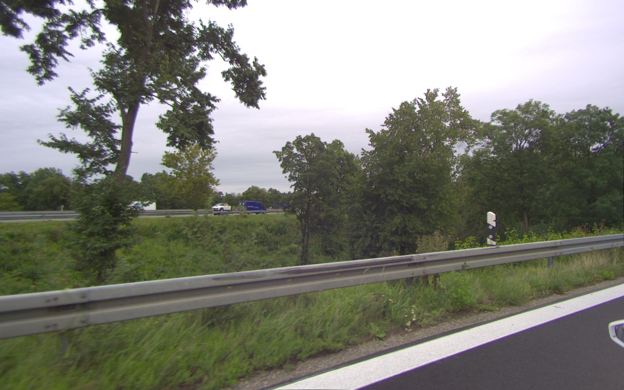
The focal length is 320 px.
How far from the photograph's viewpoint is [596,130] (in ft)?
98.7

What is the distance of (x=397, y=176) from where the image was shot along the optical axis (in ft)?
65.3

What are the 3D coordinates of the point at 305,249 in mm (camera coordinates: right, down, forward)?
(-1064, 5570, 35852)

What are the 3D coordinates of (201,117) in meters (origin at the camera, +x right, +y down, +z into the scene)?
(-2.99, -2.02, 8.44)

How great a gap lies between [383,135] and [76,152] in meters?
16.6

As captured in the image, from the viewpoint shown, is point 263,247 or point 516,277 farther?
point 263,247

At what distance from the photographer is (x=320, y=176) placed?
109ft

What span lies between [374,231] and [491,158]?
1885 cm

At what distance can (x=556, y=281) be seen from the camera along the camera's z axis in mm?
5368

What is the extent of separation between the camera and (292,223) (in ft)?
162

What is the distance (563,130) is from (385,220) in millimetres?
23578

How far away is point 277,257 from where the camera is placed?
3842 cm

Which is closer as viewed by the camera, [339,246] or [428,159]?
[428,159]

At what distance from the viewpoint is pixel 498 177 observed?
115ft

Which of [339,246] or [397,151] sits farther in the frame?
[339,246]

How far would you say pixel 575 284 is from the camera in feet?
18.0

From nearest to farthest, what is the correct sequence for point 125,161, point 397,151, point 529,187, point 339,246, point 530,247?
point 530,247
point 125,161
point 397,151
point 529,187
point 339,246

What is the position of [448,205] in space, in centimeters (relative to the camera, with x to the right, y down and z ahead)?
(825, 46, 1966)

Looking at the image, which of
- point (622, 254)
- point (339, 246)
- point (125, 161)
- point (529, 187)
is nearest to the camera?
point (622, 254)

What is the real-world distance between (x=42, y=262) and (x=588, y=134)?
160ft

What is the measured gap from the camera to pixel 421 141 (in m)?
24.4

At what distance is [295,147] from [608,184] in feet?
104

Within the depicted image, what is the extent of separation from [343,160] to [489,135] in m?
17.7
